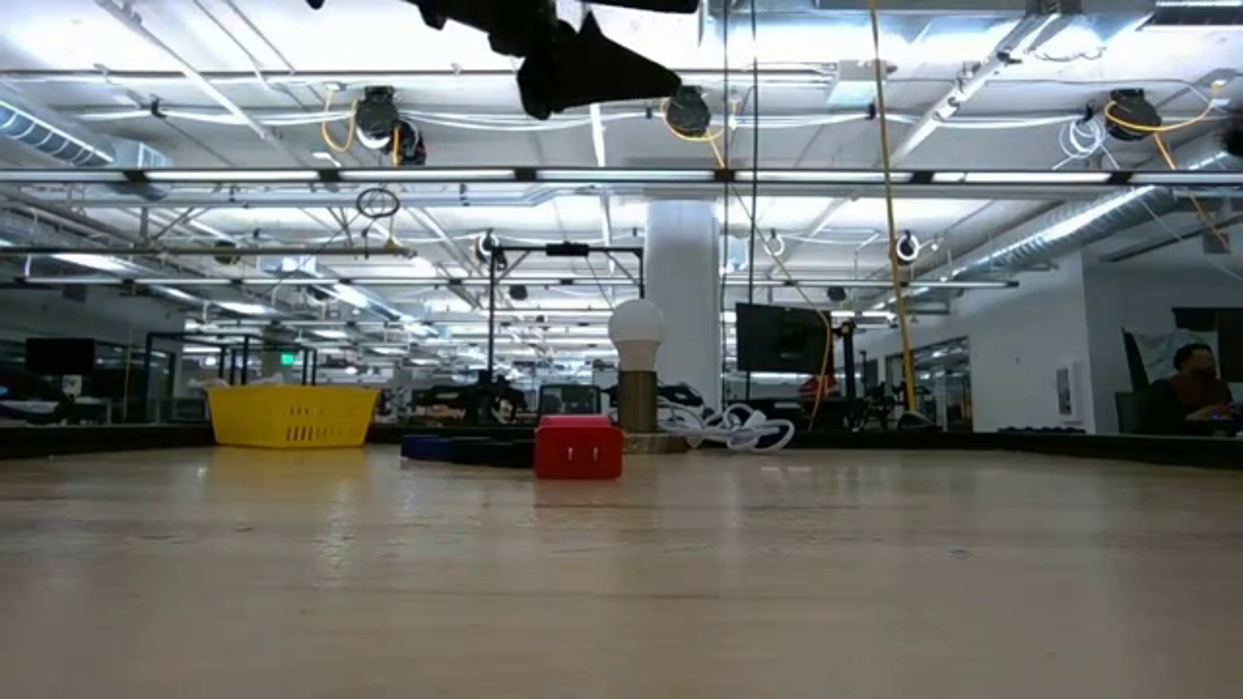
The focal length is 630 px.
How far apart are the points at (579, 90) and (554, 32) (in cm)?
3.5
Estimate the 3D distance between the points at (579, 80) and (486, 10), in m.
0.07
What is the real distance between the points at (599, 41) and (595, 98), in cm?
3.3
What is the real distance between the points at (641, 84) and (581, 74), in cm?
3.7
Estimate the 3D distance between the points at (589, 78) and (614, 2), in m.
0.08
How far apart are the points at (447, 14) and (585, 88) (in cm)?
8.4
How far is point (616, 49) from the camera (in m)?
0.38
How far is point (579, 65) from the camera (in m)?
0.38
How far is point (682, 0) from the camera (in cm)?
29.8
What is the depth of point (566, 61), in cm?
38.5
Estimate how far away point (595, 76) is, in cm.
37.8
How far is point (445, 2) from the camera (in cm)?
33.2
